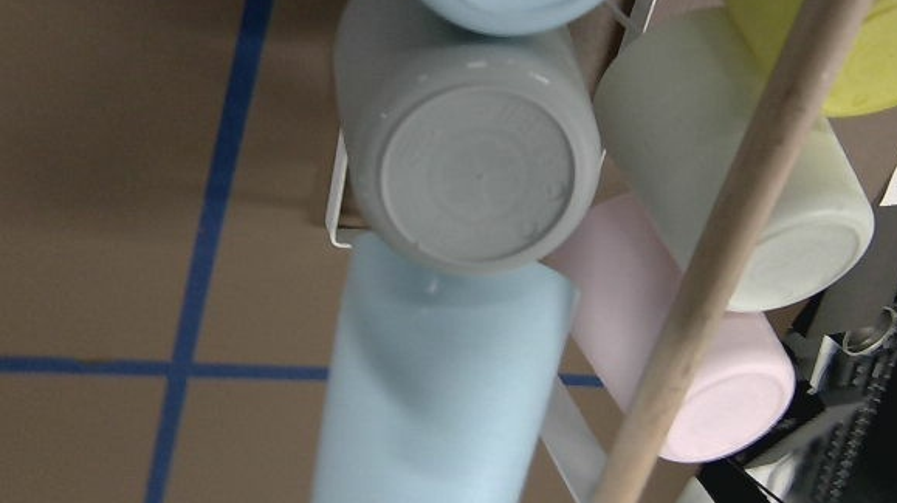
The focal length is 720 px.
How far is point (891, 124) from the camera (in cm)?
43.9
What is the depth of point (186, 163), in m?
0.298
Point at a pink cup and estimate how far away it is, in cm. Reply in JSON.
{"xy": [614, 256], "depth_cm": 24.7}
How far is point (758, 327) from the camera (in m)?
0.234
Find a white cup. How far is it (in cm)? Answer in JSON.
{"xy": [470, 129], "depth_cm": 15.0}
